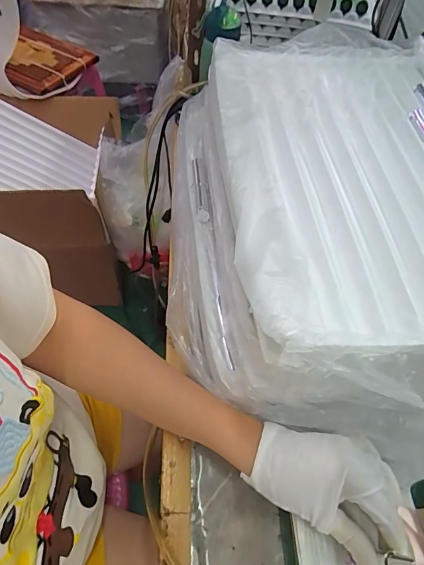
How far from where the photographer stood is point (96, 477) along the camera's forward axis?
41.5 cm

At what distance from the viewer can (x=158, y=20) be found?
5.053 ft

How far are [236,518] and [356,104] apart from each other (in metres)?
0.48

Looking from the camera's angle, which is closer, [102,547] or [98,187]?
[102,547]

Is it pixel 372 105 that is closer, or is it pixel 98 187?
pixel 372 105

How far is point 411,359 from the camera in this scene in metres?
0.29

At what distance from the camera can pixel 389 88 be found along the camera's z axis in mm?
504

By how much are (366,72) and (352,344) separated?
1.341ft

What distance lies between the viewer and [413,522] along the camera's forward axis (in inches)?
7.34

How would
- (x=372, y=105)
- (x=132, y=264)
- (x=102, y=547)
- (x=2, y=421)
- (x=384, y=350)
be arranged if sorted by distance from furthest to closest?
(x=132, y=264) → (x=372, y=105) → (x=102, y=547) → (x=384, y=350) → (x=2, y=421)

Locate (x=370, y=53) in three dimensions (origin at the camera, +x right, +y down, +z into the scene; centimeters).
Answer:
(20.4, -29.4, 53.2)

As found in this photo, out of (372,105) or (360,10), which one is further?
(360,10)

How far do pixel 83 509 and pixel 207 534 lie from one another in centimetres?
13.2

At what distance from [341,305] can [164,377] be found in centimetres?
17.7

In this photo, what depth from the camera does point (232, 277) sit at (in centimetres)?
39.0

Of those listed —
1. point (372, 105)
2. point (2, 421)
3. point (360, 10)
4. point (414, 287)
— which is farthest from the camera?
point (360, 10)

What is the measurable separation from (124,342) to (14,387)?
135mm

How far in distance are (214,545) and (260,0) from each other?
897 millimetres

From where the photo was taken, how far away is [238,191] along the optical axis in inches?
13.86

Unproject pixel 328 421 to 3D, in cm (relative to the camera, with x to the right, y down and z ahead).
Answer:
(10.5, 12.8, 34.1)

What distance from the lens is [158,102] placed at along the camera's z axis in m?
0.79

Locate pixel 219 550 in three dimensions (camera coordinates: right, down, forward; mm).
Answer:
(7, 259, 349)

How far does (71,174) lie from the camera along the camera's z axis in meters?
1.09
